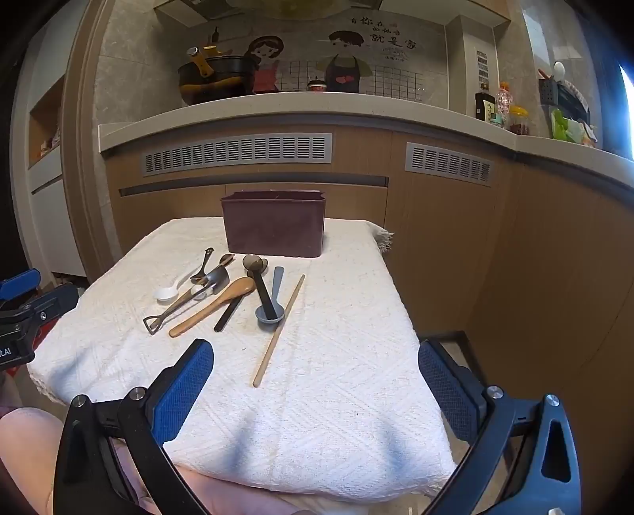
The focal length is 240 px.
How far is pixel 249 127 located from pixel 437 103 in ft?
3.115

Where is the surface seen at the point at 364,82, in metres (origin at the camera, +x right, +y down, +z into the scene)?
(0.227, -0.869, 0.874)

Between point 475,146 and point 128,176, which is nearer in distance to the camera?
point 475,146

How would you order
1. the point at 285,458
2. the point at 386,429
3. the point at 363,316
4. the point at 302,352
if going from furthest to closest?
the point at 363,316 > the point at 302,352 > the point at 386,429 > the point at 285,458

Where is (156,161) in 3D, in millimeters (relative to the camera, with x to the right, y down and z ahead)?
(-482, -327, 573)

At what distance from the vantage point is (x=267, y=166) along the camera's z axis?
0.585 m

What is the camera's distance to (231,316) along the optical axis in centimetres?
28.9

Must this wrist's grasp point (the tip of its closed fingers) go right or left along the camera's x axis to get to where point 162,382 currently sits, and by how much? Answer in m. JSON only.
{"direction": "left", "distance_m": 0.057}

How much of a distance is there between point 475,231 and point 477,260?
107 mm

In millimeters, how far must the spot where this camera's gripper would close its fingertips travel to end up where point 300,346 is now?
131

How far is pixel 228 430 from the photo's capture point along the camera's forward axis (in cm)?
15.8

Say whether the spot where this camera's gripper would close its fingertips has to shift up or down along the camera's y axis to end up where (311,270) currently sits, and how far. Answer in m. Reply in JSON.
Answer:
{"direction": "up", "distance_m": 0.034}

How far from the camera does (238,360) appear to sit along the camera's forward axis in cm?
22.8

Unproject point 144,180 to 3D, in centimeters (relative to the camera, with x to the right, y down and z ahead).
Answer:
(-54.5, -28.4, 60.1)

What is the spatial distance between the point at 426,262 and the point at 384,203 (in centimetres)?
22.9

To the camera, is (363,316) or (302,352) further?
(363,316)

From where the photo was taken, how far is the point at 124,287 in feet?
1.076

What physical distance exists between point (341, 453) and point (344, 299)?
20.7 cm

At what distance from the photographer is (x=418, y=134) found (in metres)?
0.518

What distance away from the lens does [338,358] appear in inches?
9.34

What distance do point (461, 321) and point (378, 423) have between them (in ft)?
2.656

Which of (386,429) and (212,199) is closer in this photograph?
(386,429)

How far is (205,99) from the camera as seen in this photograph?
64.5 cm

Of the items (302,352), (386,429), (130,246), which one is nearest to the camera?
(386,429)

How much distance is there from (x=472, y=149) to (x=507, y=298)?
1.505ft

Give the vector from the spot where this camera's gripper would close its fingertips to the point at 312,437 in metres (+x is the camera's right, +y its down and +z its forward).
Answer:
(-0.003, 0.097, 0.031)

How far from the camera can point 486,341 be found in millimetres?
671
